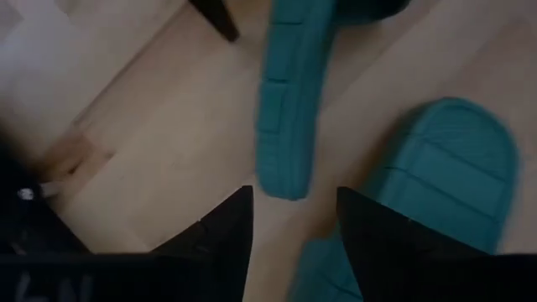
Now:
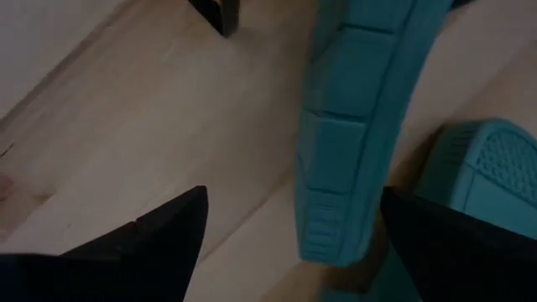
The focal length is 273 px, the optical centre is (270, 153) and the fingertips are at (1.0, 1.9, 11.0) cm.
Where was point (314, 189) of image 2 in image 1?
[262, 131]
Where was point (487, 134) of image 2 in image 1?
[436, 110]
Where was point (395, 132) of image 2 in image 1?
[316, 93]
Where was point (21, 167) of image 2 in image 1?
[96, 136]
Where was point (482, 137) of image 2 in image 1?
[430, 113]
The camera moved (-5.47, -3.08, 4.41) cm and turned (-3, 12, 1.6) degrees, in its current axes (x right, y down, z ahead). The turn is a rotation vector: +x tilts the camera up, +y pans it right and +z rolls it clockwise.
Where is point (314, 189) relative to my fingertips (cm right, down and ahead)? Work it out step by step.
Same point in image 1: (262, 131)
Lens distortion: small
Without the rotation = (262, 131) rotated by (3, -12, -1.6) degrees = (202, 117)
Parallax in x = 202 - 314 = -112 px
Pixels from centre = 202 - 270 = -68 px
Depth = (focal length × move right - pixels from centre × move ahead) / parallax = (273 × (-5.47) - (-68) × 4.41) / (-112) = (-1493.31 - (-299.88)) / (-112) = -1193.43 / (-112) = 10.7 cm
Right of the camera = (x - centre x) × depth / focal length = (314 - 270) × 10.7 / 273 = 1.7 cm
Down from the camera = (y - centre y) × depth / focal length = (189 - 153) × 10.7 / 273 = 1.4 cm
Offset = (right, down, depth) - fingertips = (1.7, 1.4, 10.7) - (1.0, 1.9, 11.0) = (0.7, -0.5, -0.3) cm
Between the fingers? yes
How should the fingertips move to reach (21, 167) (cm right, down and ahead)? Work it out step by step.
Same point in image 1: (96, 136)
Lens distortion: small
Without the rotation = (96, 136) rotated by (3, -12, -1.6) degrees = (0, 124)
Parallax in y = 124 - 167 = -43 px
Pixels from centre = 124 - 153 = -29 px
Depth = (focal length × move down - pixels from centre × move ahead) / parallax = (273 × (-3.08) - (-29) × 4.41) / (-43) = (-840.84 - (-127.89)) / (-43) = -712.95 / (-43) = 16.6 cm
Right of the camera ≈ -15.4 cm
Down from the camera ≈ 0.9 cm
Offset = (right, down, depth) - fingertips = (-15.4, 0.9, 16.6) - (1.0, 1.9, 11.0) = (-16.4, -1.0, 5.6) cm
Between the fingers? no
